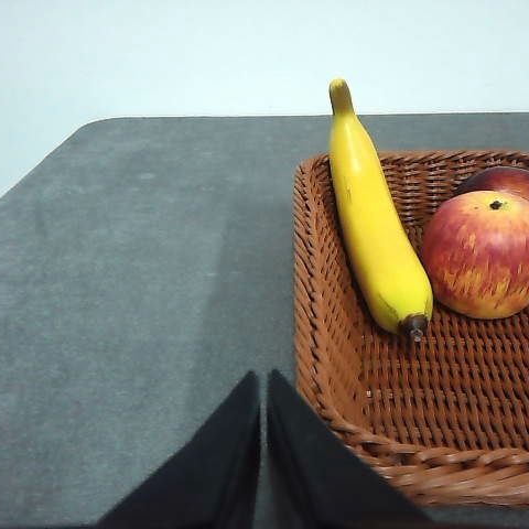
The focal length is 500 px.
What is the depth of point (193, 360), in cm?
29.2
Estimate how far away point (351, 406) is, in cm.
23.2
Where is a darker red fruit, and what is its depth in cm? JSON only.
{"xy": [510, 181], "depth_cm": 32.9}
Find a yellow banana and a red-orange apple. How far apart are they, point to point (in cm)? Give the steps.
Yellow banana: pixel (377, 233), depth ~ 31.2 cm
Red-orange apple: pixel (485, 250), depth ~ 27.5 cm
Gap in the image plane ~ 5.2 cm
Depth gap = 31.2 - 27.5 = 3.7 cm
Distance = sqrt(gap in the image plane**2 + depth gap**2) = sqrt(5.2**2 + 3.7**2) = 6.4 cm
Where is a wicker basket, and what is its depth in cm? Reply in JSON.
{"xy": [343, 419], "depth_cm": 18.5}
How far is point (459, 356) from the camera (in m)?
0.28
